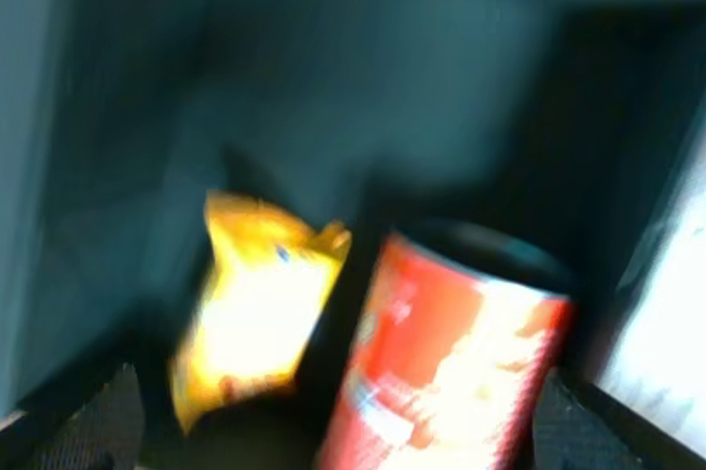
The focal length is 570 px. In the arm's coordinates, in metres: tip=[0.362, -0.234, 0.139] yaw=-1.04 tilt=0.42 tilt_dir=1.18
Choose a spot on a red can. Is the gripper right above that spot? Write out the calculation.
Red can: at (465, 309)
Where the gripper would land: (403, 271)
Error right in the image ≈ 0.020 m
Error up in the image ≈ -0.009 m
Image right, in the arm's axes = (cos(yaw), sin(yaw)) = (cos(-1.04), sin(-1.04)) = (0.506, -0.862)
Image up, in the arm's axes = (-sin(yaw), cos(yaw)) = (0.862, 0.506)
Move = error right · image right + error up · image up = 0.020 · (0.506, -0.862) + (-0.009) · (0.862, 0.506) = (0.002, -0.022) m
Target = tip + move = (0.362, -0.234) + (0.002, -0.022) = (0.364, -0.256) m
Length of the move = √(0.002² + (-0.022)²) = 0.022 m
Lined up (within 0.02 m)? 0.022 ≥ 0.02, so no
